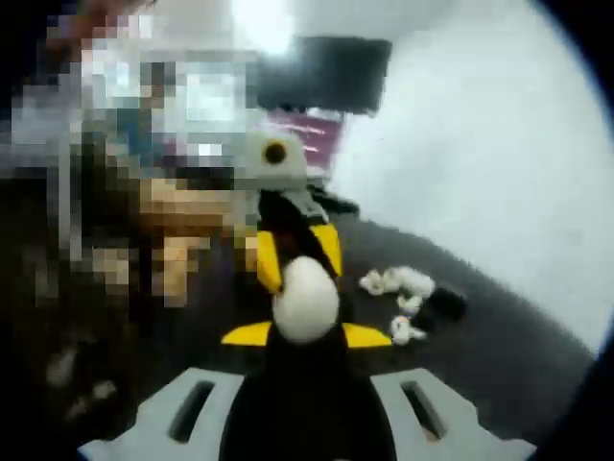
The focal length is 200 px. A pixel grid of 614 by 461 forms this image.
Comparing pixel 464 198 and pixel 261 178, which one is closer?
pixel 261 178

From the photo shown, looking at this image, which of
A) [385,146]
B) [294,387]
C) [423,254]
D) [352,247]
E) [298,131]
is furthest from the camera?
[385,146]

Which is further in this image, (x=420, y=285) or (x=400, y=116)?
(x=400, y=116)

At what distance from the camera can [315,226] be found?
0.518ft

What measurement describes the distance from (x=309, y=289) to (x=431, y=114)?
3.253 feet

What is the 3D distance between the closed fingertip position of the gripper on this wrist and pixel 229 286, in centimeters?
8.6

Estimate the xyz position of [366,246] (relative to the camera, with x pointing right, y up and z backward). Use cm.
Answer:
(11.8, -2.8, -39.5)

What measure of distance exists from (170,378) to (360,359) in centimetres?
9.3

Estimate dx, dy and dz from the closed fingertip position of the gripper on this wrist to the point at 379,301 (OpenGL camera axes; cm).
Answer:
(6.3, -1.5, -6.4)

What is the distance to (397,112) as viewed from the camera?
92.5cm

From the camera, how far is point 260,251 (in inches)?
5.02

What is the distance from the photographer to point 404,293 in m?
0.217

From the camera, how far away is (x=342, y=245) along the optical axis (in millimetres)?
358

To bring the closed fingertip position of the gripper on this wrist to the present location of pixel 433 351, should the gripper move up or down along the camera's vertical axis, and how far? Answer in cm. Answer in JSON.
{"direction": "down", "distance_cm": 4.0}

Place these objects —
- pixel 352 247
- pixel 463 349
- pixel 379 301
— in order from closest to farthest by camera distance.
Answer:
pixel 463 349
pixel 379 301
pixel 352 247

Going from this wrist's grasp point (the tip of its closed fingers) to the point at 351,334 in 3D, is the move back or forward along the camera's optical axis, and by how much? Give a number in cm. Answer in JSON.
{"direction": "back", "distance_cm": 3.7}

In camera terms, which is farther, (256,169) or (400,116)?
(400,116)

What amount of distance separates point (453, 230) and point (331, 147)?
1.785 ft

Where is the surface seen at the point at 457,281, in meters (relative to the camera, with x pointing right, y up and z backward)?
(0.285, -0.094, -0.301)

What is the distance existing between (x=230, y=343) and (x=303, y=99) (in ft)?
2.723

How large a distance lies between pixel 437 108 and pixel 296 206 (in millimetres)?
917

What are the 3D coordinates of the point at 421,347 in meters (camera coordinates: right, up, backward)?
(0.091, -0.092, -0.124)

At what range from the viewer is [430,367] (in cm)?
10.2

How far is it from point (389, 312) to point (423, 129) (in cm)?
92.4

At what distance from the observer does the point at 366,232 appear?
0.532 metres

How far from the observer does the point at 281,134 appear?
7.38 inches

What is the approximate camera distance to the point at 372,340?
0.083 m
